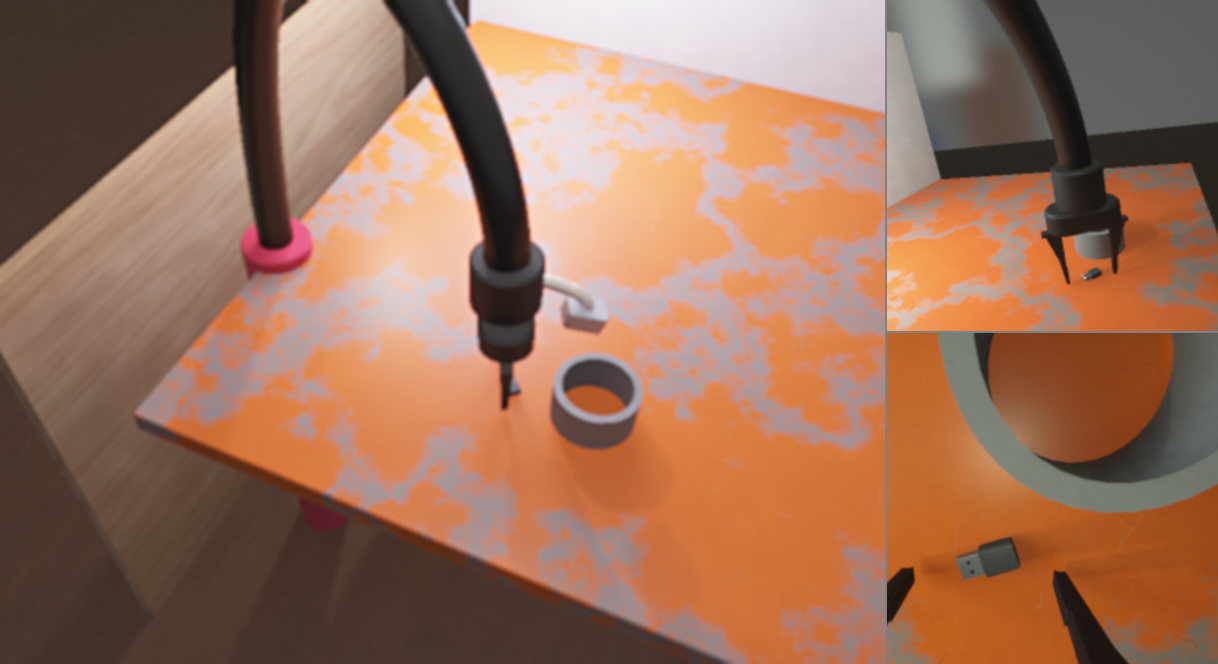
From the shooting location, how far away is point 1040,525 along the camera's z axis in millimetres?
121

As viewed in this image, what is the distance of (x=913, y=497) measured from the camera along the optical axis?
106 millimetres

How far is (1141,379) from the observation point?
0.112 m

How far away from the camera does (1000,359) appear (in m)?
0.099

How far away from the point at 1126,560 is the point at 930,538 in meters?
0.101

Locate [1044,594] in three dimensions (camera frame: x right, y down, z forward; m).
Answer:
(-0.005, 0.052, 0.132)

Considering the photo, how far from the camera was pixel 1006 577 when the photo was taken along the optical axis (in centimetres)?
12.5

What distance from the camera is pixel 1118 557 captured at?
13.3cm

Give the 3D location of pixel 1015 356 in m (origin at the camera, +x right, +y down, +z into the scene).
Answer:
(-0.016, -0.059, 0.100)

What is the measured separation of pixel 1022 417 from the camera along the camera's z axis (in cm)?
10.6

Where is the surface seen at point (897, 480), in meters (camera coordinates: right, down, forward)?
(-0.073, -0.008, 0.102)

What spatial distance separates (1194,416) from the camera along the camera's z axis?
9.2cm

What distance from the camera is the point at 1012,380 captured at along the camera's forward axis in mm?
102
